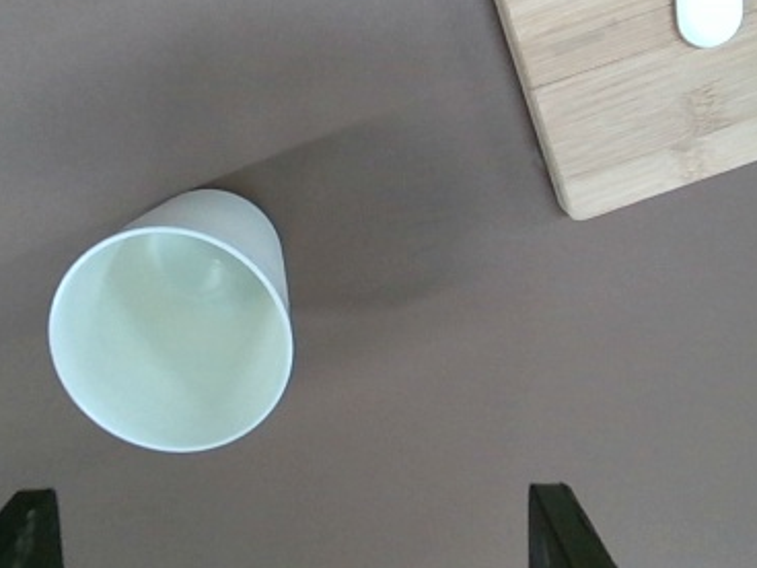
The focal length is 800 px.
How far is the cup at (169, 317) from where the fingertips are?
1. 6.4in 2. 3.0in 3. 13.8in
1
